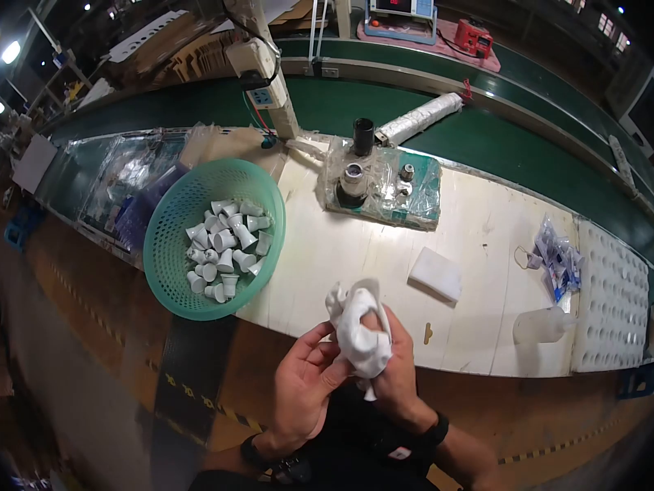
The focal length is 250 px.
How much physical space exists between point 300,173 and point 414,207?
23.8 centimetres

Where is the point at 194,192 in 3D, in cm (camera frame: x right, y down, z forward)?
(-26.7, -10.7, 45.0)

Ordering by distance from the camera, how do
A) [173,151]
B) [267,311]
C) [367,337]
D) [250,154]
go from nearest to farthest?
[367,337] → [267,311] → [250,154] → [173,151]

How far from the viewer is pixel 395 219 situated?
1.453 ft

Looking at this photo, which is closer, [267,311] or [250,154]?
[267,311]

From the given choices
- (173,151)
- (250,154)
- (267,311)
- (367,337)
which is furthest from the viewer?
(173,151)

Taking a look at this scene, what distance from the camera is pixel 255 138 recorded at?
0.55 m

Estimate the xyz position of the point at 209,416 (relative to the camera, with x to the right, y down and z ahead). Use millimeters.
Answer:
(-608, 912, 995)

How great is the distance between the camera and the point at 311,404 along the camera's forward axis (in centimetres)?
22.6

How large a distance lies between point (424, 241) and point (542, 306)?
32.2cm

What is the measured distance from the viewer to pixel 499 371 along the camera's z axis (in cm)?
35.1

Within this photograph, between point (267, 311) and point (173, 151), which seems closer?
point (267, 311)

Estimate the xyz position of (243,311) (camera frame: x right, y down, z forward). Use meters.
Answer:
(-0.150, 0.120, 0.428)

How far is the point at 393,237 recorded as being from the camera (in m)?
0.44

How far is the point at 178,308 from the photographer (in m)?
0.34

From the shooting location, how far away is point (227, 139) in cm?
56.5

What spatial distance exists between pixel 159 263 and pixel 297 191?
0.31 m

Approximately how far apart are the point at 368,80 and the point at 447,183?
36.7 cm

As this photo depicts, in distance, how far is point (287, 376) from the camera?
253 mm

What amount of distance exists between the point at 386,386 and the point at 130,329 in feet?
5.49

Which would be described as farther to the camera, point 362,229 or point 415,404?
point 362,229

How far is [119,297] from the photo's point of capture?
126.0cm

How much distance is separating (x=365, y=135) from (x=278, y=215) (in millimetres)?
209
